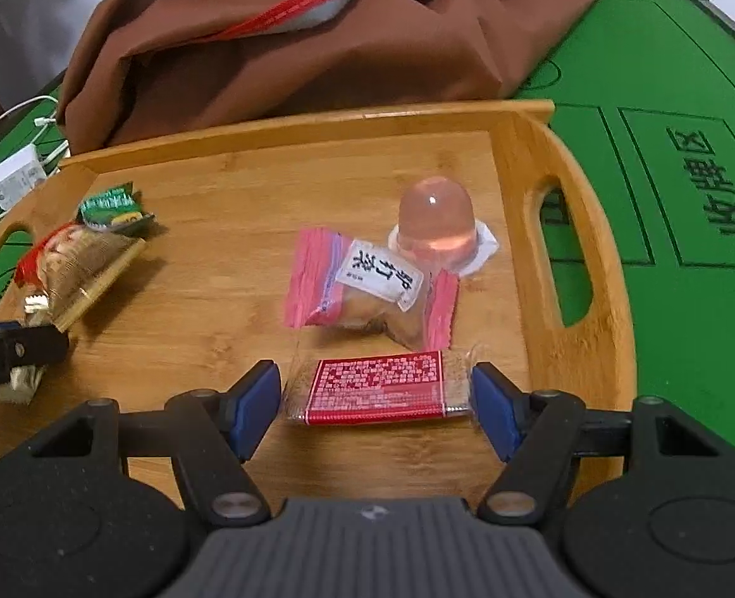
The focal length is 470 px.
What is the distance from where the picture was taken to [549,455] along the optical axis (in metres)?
0.071

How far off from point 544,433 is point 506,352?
10.7 cm

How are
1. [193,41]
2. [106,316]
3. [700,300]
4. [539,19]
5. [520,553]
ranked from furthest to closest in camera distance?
[539,19] > [193,41] > [106,316] > [700,300] > [520,553]

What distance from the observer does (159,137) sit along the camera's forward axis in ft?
1.011

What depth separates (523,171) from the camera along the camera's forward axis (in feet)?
0.749

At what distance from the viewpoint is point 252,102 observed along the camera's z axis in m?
0.286

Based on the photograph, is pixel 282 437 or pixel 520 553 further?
pixel 282 437

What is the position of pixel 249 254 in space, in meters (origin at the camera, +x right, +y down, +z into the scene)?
(-0.061, -0.023, 0.239)

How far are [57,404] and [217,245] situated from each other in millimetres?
123

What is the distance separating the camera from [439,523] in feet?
0.183

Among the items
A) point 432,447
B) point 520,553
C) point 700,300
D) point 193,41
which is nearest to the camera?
point 520,553

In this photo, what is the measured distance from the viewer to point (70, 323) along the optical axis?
20.5cm

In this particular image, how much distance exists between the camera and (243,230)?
0.251 meters

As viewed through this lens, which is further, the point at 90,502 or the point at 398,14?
the point at 398,14

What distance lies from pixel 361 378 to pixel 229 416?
2.92 inches

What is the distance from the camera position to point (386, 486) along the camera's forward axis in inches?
6.21

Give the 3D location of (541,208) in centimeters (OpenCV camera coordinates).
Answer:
(9.5, -4.8, 24.2)

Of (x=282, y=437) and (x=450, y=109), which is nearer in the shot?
(x=282, y=437)

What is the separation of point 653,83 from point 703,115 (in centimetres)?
5.5

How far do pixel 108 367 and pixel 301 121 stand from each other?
188 millimetres

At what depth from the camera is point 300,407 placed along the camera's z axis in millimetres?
166

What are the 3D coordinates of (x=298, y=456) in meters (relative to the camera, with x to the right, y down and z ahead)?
(-0.026, 0.059, 0.168)

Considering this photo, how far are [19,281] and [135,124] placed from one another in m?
0.147
